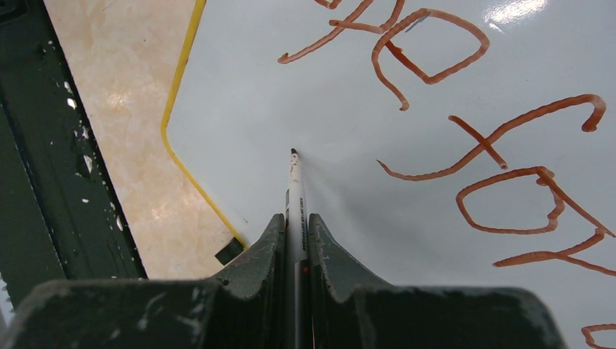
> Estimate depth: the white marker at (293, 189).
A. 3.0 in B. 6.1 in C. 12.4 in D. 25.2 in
B
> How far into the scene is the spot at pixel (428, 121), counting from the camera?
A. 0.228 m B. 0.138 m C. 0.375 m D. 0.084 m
B
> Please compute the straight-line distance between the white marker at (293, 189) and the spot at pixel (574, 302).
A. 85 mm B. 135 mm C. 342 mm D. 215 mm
B
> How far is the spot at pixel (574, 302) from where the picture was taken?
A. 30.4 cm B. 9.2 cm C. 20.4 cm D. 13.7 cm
D
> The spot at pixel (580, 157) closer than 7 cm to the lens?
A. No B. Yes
A
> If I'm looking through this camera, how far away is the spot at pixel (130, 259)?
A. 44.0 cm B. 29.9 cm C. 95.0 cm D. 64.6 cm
B
